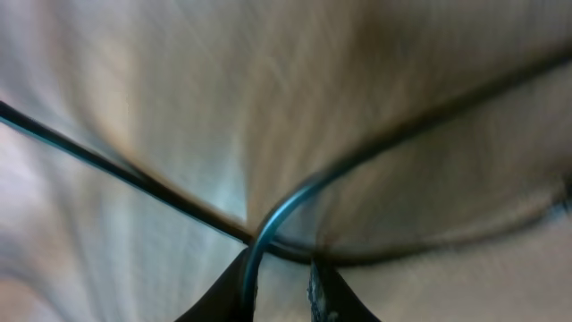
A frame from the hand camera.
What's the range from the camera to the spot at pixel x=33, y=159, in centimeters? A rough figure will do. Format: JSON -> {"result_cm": 8}
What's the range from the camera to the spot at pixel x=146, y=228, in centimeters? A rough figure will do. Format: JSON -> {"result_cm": 10}
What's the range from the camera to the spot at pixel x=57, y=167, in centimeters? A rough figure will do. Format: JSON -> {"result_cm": 8}
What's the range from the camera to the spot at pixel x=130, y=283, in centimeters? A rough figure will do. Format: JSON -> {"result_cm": 12}
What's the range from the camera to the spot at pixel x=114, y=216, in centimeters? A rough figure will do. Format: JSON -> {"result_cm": 10}
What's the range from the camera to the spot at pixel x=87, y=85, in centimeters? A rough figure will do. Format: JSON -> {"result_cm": 7}
